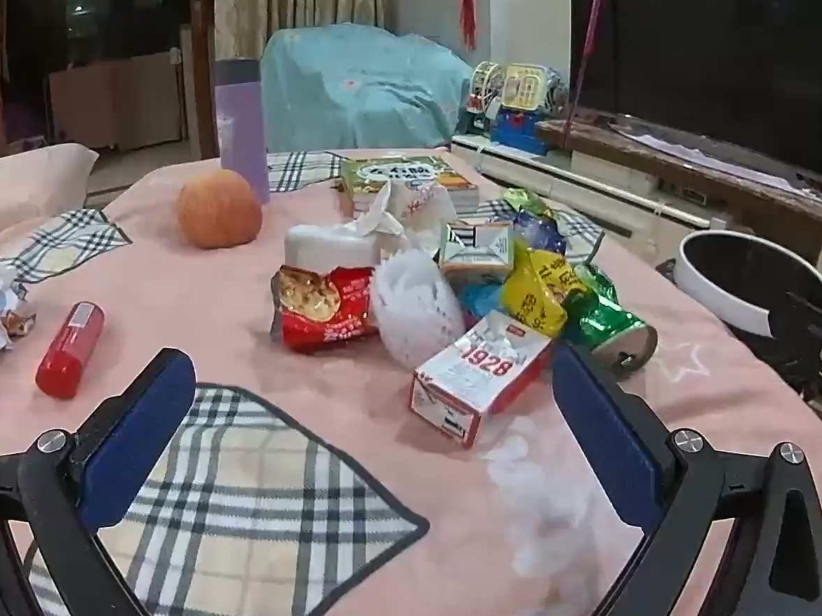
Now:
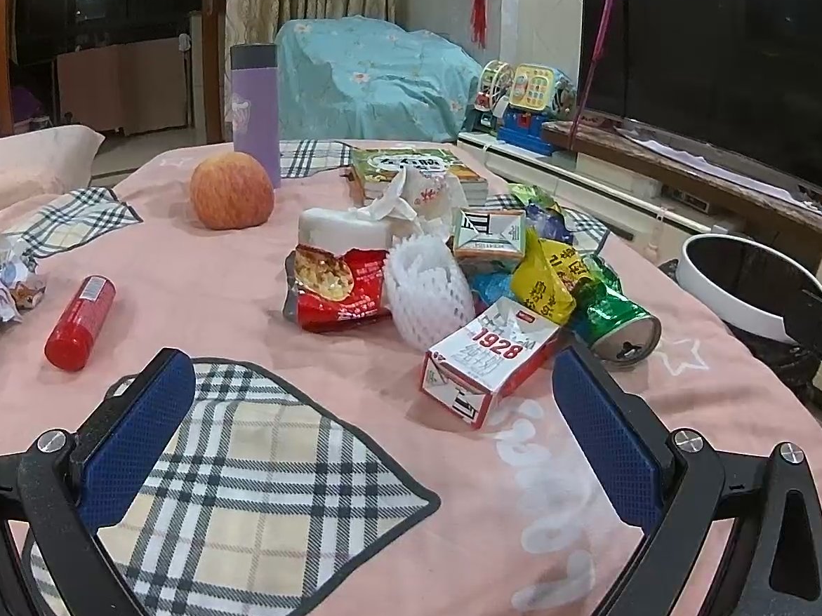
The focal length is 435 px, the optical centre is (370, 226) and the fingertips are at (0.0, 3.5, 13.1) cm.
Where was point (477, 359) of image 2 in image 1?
[466, 378]
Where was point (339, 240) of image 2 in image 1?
[325, 258]
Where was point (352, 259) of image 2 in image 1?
[337, 277]
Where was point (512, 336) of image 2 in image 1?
[502, 352]
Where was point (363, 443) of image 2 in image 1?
[351, 467]
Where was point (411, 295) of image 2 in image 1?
[396, 313]
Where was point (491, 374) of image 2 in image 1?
[480, 393]
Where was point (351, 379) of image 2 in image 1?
[339, 402]
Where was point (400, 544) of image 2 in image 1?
[389, 569]
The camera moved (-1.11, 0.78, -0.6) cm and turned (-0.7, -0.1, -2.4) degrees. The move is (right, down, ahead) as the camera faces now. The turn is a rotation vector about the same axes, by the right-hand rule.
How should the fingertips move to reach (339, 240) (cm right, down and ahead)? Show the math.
Match in image 1: (325, 258)
Lens distortion: too large to triangulate
Estimated depth ~ 36.0 cm
Right of the camera = (x - centre x) * depth / focal length = (339 - 370) * 36.0 / 435 = -2.6 cm
Down from the camera = (y - centre y) * depth / focal length = (240 - 226) * 36.0 / 435 = 1.2 cm
From the fingertips = (right, down, depth) - fingertips = (-2.6, 1.2, 36.0) - (0.0, 3.5, 13.1) = (-2.6, -2.3, 22.9) cm
Would the fingertips close on that exact spot? no
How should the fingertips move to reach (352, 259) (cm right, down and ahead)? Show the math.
Match in image 1: (337, 277)
Lens distortion: small
With the camera's turn undone = (337, 277) rotated by (0.7, 0.1, 2.4) degrees = (336, 270)
Shift in x = 336 - 352 = -16 px
Pixels from centre = 336 - 370 = -34 px
Depth = (focal length * move right - pixels from centre * move ahead) / shift = (435 * (-1.11) - (-34) * (-0.6)) / (-16) = (-482.85 - 20.4) / (-16) = -503.25 / (-16) = 31.5 cm
Right of the camera = (x - centre x) * depth / focal length = (352 - 370) * 31.5 / 435 = -1.3 cm
Down from the camera = (y - centre y) * depth / focal length = (259 - 226) * 31.5 / 435 = 2.4 cm
From the fingertips = (right, down, depth) - fingertips = (-1.3, 2.4, 31.5) - (0.0, 3.5, 13.1) = (-1.3, -1.1, 18.4) cm
Would the fingertips close on that exact spot? no
